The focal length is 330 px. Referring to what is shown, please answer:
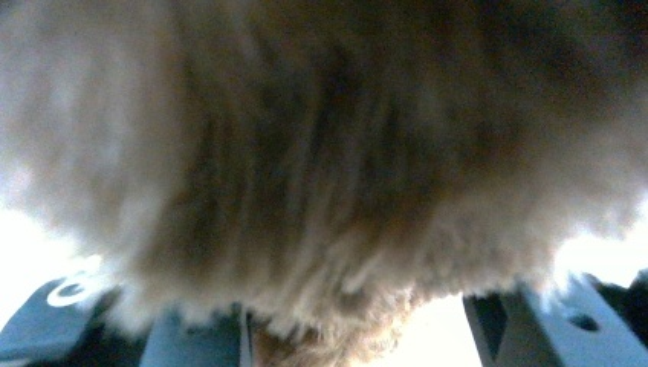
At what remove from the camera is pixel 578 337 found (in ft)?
0.172

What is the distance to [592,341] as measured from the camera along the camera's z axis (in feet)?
0.170
